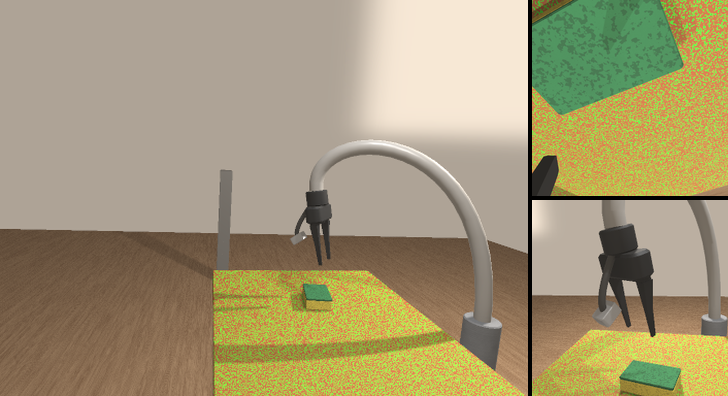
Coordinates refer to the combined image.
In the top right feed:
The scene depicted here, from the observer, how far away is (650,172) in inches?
11.66

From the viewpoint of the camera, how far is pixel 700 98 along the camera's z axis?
21.2 centimetres

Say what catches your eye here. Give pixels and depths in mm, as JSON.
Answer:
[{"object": "sponge", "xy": [592, 50], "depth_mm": 143}]

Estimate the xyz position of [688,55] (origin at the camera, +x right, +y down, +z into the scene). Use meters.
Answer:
(0.051, -0.037, 0.182)

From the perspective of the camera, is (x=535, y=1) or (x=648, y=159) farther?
(x=648, y=159)

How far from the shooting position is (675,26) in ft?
0.545

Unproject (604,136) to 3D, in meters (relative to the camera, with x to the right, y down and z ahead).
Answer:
(-0.030, 0.045, 0.249)

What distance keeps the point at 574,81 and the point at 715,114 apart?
0.501 ft

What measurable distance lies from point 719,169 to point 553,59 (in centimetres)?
26.3

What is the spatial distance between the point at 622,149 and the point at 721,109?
12.6 cm

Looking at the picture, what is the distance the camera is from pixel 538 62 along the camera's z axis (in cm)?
14.9

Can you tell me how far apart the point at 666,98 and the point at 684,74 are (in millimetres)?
31

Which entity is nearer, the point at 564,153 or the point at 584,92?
the point at 584,92

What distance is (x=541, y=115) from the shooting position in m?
0.228

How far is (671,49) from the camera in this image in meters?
0.143

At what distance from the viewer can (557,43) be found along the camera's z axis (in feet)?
0.460

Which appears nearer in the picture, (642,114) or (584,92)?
(584,92)

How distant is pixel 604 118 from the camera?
23.0cm
